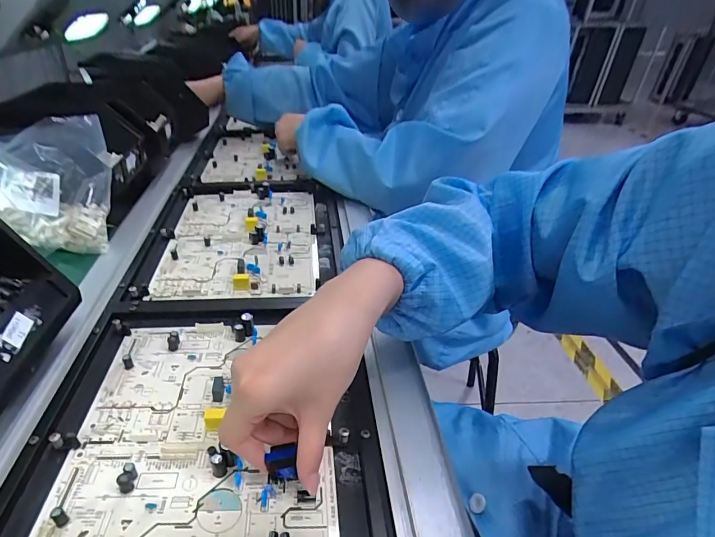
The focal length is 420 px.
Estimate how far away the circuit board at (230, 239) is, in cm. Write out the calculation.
Edges: (149, 281), (319, 277)
True size ≈ 23.2 cm
Size in the image = sqrt((319 - 149)^2 + (281 - 277)^2) = 170 px
Distance = focal length * true size / size in the image = 420 * 23.2 / 170 = 57.3 cm
